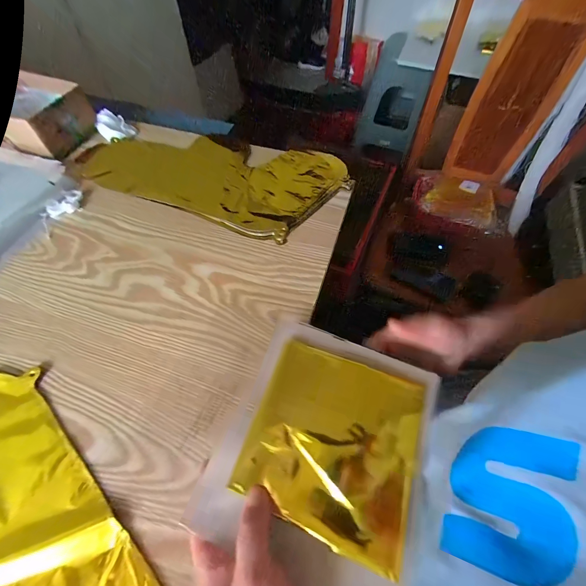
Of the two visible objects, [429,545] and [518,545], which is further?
[429,545]

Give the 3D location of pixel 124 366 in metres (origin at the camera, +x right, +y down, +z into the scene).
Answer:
(-0.187, 0.082, 0.318)

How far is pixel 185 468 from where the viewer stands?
26.8cm

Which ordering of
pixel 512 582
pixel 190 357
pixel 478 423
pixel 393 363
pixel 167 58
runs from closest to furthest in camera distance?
pixel 512 582 → pixel 478 423 → pixel 393 363 → pixel 190 357 → pixel 167 58

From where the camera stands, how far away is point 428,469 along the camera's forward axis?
22.1cm

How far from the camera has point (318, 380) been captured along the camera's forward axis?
27.4 centimetres

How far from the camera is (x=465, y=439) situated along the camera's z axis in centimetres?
19.8

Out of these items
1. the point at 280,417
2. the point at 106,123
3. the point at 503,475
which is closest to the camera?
the point at 503,475

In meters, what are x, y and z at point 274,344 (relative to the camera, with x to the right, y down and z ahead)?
(-0.021, 0.058, 0.324)

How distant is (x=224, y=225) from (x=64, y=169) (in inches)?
11.47

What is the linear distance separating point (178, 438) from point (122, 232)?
0.305 m

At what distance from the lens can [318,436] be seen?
0.810ft

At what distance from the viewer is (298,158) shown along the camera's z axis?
0.486 meters

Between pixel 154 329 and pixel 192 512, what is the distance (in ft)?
0.636

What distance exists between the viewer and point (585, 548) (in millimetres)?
132

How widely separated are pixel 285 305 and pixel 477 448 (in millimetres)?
230

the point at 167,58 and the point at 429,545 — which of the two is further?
the point at 167,58

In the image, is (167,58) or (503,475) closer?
(503,475)

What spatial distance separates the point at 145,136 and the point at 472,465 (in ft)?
2.269

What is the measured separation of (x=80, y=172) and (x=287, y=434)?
51.9cm

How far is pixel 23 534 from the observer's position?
0.783 ft

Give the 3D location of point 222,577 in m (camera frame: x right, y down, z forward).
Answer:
(-0.047, 0.190, 0.190)

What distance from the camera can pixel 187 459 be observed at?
27.1 cm
